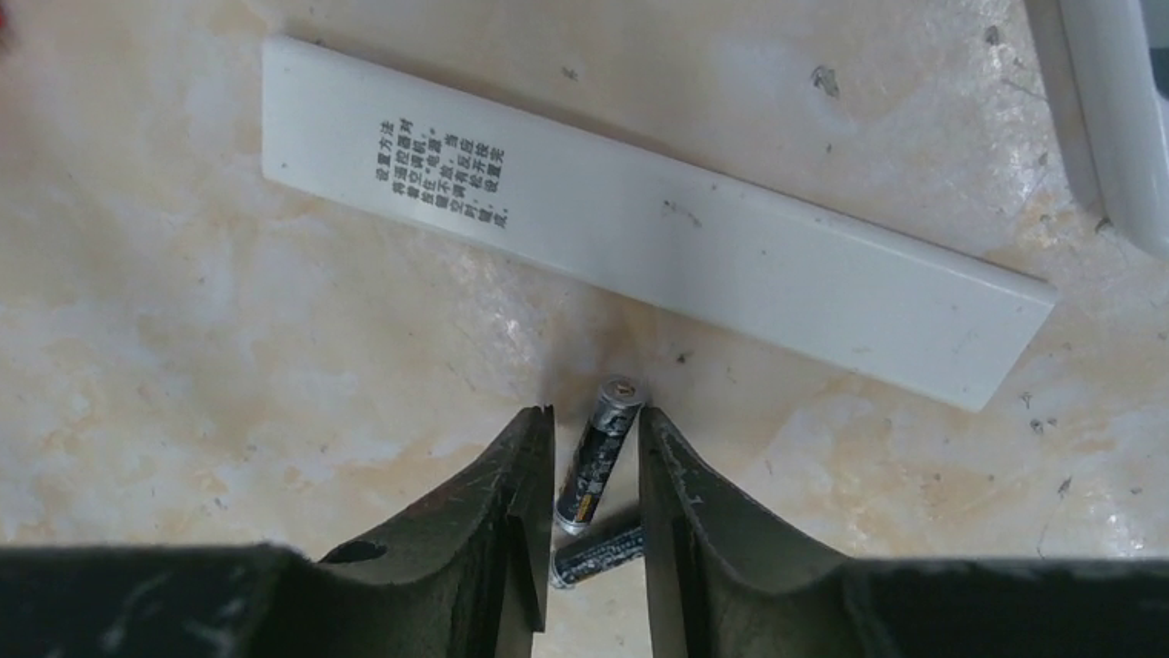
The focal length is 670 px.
- the white strip near x=670, y=234 longest dimension: 15.1 cm
- measured depth of the white strip near x=670, y=234: 12.6 cm
- gripper opening for the white strip near x=670, y=234: 2.8 cm
- the battery near x=621, y=395 distance from viewpoint: 14.6 cm
